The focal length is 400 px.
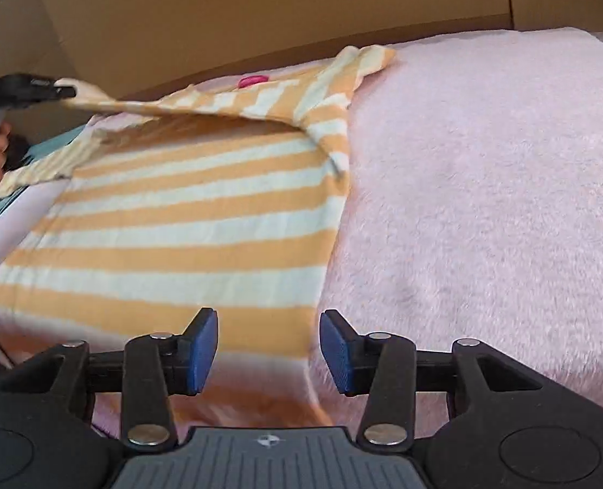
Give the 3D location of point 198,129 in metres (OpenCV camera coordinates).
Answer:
(-0.105, -0.118, 0.397)

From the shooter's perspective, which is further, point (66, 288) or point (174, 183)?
point (174, 183)

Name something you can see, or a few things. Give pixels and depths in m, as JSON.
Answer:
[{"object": "pink blanket", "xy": [511, 192], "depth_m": 0.198}, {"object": "orange-and-cream striped shirt", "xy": [180, 219], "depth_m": 0.273}]

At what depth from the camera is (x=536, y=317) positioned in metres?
0.142

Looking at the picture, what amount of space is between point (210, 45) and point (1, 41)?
19.60 inches

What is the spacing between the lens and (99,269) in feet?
0.852

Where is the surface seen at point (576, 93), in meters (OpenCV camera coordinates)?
(0.219, -0.113, 0.249)

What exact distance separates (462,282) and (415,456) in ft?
0.417

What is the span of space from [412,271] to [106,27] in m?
0.584

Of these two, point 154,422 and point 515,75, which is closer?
point 154,422

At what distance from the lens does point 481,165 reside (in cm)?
22.4

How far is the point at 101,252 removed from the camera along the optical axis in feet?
0.908

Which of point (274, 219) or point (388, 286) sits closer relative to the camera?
point (388, 286)

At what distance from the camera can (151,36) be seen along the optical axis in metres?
0.511

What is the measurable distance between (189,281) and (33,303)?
0.149 metres

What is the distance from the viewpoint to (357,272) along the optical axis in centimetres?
19.3

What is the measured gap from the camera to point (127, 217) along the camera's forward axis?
1.000 feet

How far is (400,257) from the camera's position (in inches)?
7.56
